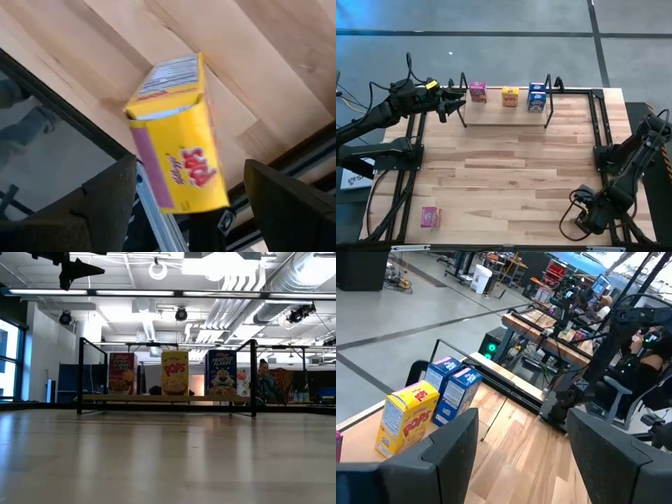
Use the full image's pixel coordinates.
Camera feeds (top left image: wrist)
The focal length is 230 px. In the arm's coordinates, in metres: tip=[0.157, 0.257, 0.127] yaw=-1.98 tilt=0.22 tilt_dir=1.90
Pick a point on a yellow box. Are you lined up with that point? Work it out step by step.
Yellow box: pixel (179, 137)
Where the gripper would land: (193, 159)
Gap right in the image ≈ -0.007 m
Gap up in the image ≈ 0.012 m
Image right, in the arm's axes = (cos(yaw), sin(yaw)) = (cos(-1.98), sin(-1.98)) = (-0.398, -0.917)
Image up, in the arm's axes = (-sin(yaw), cos(yaw)) = (0.917, -0.398)
Move = gap right × image right + gap up × image up = -0.007 × (-0.398, -0.917) + 0.012 × (0.917, -0.398) = (0.014, 0.002) m
Goal = tip + move = (0.157, 0.257) + (0.014, 0.002) = (0.171, 0.259) m
Distance to move = √(0.014² + 0.002²) = 0.014 m
Lined up (within 0.02 m)? 0.014 < 0.02, so yes
